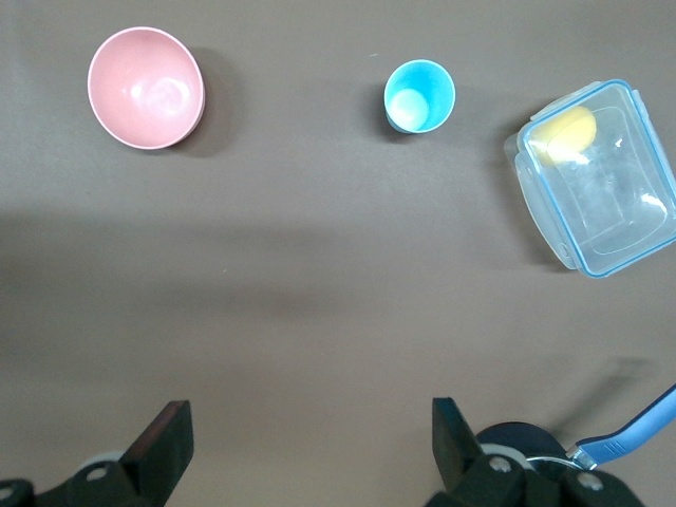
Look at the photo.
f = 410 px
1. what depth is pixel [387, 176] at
The camera is 20.9 inches from pixel [387, 176].
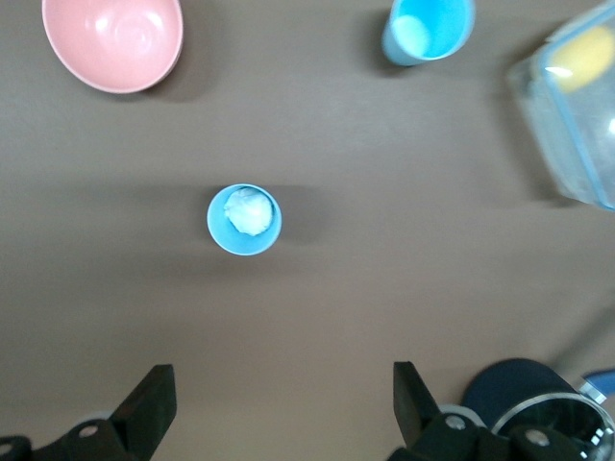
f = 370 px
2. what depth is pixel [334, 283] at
The camera is 19.6 inches from pixel [334, 283].
